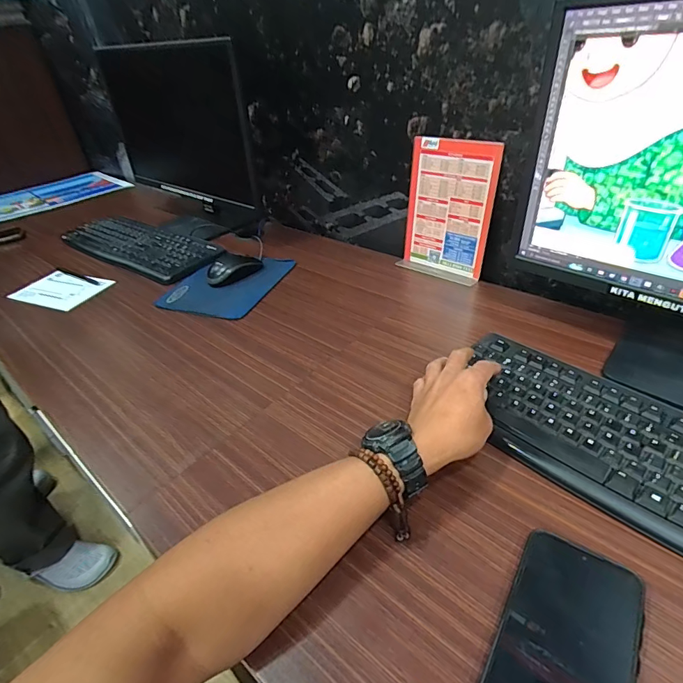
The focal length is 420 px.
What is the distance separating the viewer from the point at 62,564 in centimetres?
111.3

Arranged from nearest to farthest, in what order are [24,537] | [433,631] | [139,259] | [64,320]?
[433,631] → [64,320] → [139,259] → [24,537]

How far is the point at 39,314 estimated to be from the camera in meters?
0.753

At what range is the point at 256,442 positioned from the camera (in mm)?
462

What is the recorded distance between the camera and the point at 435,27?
0.593 m

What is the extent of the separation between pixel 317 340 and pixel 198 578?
36.0cm

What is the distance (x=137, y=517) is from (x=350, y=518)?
0.745 ft

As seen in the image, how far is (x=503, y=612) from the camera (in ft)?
0.999

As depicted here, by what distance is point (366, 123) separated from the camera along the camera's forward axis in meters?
0.745

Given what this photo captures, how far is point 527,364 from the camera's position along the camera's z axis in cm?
49.7

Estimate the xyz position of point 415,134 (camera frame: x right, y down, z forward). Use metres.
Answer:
(0.121, -0.339, 0.685)

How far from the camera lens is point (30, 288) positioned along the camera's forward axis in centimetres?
84.5

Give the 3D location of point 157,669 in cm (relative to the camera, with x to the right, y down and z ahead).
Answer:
(-11.0, 19.7, 25.1)

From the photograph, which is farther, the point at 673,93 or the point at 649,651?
the point at 673,93

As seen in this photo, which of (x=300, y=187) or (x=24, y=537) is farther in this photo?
(x=24, y=537)

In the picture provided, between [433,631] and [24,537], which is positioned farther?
[24,537]

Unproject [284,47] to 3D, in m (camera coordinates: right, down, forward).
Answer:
(-0.108, -0.552, 0.785)

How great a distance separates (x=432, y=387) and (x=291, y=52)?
2.316 ft

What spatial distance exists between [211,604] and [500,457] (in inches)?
11.33

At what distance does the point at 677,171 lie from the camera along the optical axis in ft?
1.355

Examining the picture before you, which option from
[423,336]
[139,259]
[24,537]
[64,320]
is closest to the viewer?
[423,336]

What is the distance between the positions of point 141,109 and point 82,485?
1.170 m

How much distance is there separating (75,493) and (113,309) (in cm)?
93.2
